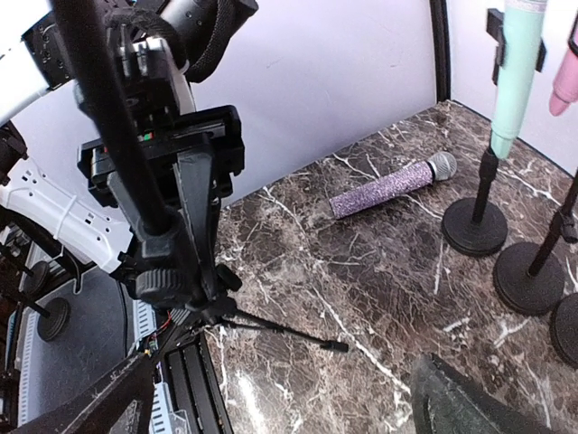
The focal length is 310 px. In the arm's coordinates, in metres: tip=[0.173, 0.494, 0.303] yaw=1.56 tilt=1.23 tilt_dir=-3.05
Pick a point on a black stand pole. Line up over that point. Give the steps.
Black stand pole: pixel (474, 225)
Spot straight below the gripper: (349, 430)
Offset right in the picture ≈ 0.226 m
Offset up in the picture ≈ 0.244 m
Picture right, in the arm's axes = (cos(yaw), sin(yaw)) = (cos(1.56), sin(1.56)) = (0.011, 1.000)
Picture up, in the arm's axes = (-sin(yaw), cos(yaw)) = (-1.000, 0.011)
Move = offset right × picture right + offset up × picture up = 0.226 × (0.011, 1.000) + 0.244 × (-1.000, 0.011) = (-0.242, 0.229) m
Goal = tip + move = (0.173, 0.494) + (-0.242, 0.229) = (-0.069, 0.723) m
Length of the move = √((-0.242)² + 0.229²) = 0.333 m
Lined up before moving (within 0.02 m)? 0.333 ≥ 0.02, so no
